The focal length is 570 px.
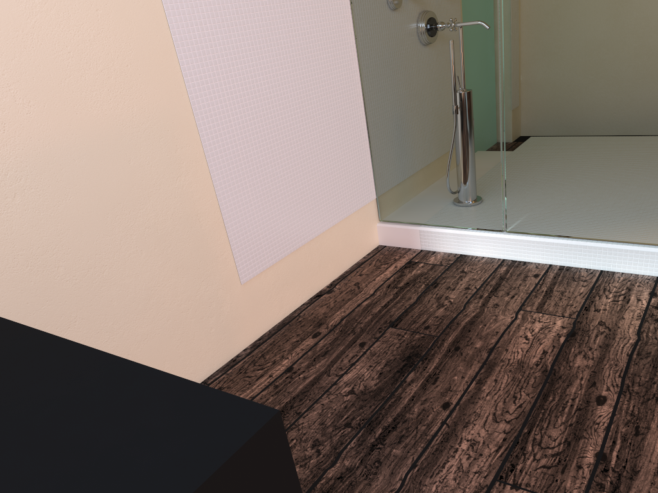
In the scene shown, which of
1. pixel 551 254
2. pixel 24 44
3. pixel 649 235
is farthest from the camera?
pixel 551 254

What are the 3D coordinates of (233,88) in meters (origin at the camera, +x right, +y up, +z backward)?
(-0.34, 0.65, -2.04)

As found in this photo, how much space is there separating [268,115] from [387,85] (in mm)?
712

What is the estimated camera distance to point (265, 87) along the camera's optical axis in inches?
85.4

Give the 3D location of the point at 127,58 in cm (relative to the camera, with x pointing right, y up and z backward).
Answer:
(-59, 62, -168)

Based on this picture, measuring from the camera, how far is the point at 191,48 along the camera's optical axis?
1.86 m

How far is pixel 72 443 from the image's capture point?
0.64 m

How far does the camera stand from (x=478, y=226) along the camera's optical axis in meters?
2.72

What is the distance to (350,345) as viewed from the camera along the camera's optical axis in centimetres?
220

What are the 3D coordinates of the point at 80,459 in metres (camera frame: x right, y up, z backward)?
(-0.27, -0.21, -0.62)

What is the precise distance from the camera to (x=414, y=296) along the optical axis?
249cm

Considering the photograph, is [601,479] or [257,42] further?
[257,42]

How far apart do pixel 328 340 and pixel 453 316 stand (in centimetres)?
51

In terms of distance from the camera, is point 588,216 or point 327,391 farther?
point 588,216

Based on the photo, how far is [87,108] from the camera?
5.22 ft

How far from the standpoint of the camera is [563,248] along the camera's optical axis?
2510 millimetres

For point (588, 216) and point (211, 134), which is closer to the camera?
point (211, 134)

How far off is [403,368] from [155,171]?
1.07 meters

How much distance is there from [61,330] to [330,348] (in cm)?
97

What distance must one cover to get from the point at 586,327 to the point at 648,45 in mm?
1025

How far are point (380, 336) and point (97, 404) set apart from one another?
161cm

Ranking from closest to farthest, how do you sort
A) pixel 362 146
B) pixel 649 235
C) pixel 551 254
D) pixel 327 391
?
1. pixel 327 391
2. pixel 649 235
3. pixel 551 254
4. pixel 362 146

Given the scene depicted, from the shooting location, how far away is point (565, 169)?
2370 mm
